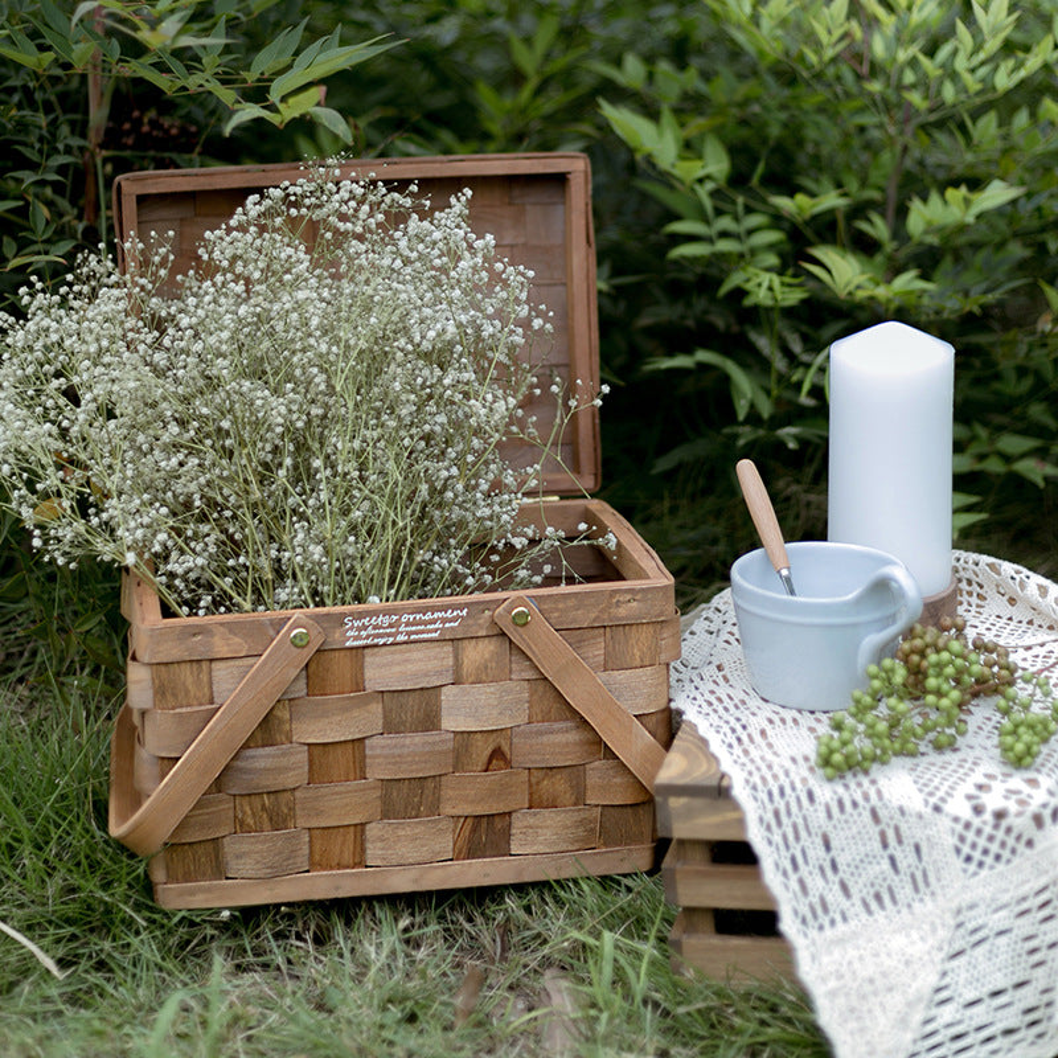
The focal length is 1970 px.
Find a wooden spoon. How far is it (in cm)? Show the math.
Pixel: (765, 520)
Opposite edges: (742, 459), (792, 594)
Apparent size = sqrt((792 - 742)**2 + (594 - 459)**2) = 144 px
True size ~ 7.9 cm
Distance from the camera = focal length * true size / apparent size = 1970 * 7.9 / 144 = 108.1 cm
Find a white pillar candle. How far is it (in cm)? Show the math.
Pixel: (894, 448)
Opposite edges: (884, 324), (923, 594)
Apparent size = sqrt((923 - 884)**2 + (594 - 324)**2) = 273 px
True size ~ 15.3 cm
Distance from the camera = focal length * true size / apparent size = 1970 * 15.3 / 273 = 110.4 cm
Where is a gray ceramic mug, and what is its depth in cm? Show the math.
Pixel: (820, 620)
Opposite edges: (746, 659), (910, 574)
Apparent size = sqrt((910 - 746)**2 + (659 - 574)**2) = 185 px
True size ~ 9.7 cm
Distance from the camera = focal length * true size / apparent size = 1970 * 9.7 / 185 = 103.3 cm
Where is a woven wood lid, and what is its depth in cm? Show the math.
Pixel: (499, 209)
Opposite edges: (118, 177), (594, 304)
Apparent size = sqrt((594 - 118)**2 + (304 - 177)**2) = 493 px
True size ~ 31.2 cm
Distance from the camera = focal length * true size / apparent size = 1970 * 31.2 / 493 = 124.7 cm
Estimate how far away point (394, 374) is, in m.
1.066
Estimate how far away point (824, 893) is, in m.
0.959
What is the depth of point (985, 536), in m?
1.506
